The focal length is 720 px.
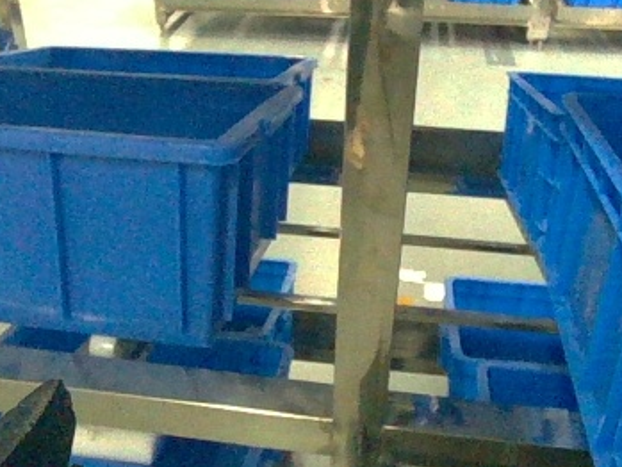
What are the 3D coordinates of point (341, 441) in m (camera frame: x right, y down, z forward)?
(0.022, 0.153, 0.531)

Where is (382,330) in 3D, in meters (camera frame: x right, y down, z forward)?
(0.047, 0.064, 0.472)

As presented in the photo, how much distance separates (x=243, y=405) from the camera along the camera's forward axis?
53.3 centimetres

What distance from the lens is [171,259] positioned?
555 millimetres

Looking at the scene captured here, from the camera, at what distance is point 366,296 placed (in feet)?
1.509

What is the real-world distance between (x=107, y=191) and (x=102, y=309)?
0.104m

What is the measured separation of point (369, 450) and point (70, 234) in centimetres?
28.1

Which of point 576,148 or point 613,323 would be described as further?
point 576,148

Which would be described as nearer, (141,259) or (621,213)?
(621,213)

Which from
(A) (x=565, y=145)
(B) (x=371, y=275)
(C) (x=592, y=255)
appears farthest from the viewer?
(A) (x=565, y=145)

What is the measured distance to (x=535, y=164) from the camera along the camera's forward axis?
2.727ft

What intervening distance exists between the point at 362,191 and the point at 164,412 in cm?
24.3

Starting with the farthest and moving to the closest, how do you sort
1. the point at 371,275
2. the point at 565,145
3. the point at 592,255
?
the point at 565,145
the point at 592,255
the point at 371,275

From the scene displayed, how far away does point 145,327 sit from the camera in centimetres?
58.2

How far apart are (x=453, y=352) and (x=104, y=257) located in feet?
2.187

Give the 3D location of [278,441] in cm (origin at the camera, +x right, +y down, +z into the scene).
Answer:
(-2.4, 15.5, 54.0)

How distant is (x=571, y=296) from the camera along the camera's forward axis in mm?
604

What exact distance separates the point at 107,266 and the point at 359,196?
241 millimetres

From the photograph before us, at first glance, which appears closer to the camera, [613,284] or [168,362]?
[613,284]

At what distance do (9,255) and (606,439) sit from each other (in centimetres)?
45.7

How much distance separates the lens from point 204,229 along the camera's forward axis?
0.544 metres

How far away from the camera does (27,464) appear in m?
0.084

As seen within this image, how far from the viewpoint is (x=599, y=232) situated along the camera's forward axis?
1.694 feet
